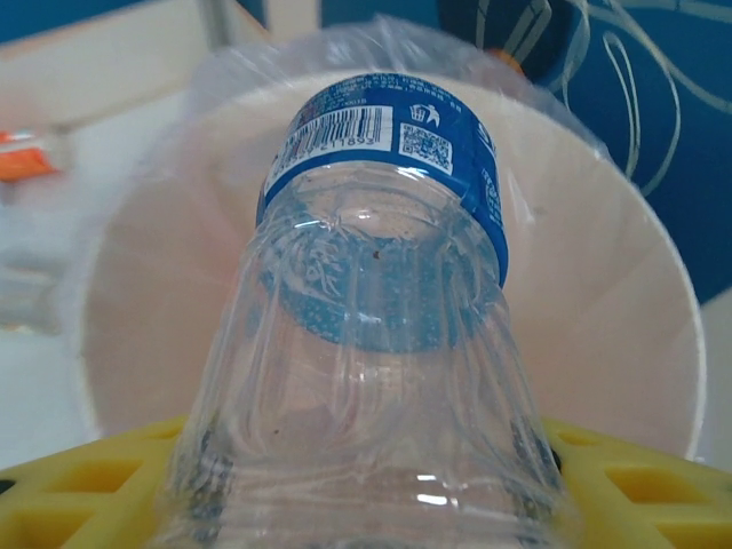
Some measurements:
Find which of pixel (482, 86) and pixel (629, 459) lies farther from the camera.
Pixel (482, 86).
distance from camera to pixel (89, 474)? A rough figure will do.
7 cm.
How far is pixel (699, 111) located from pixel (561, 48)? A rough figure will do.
8 cm.
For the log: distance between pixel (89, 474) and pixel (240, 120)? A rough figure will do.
21 cm.
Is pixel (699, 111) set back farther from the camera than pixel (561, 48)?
No.
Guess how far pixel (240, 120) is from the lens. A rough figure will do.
24 cm.
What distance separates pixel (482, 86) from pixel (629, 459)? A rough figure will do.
22 cm.
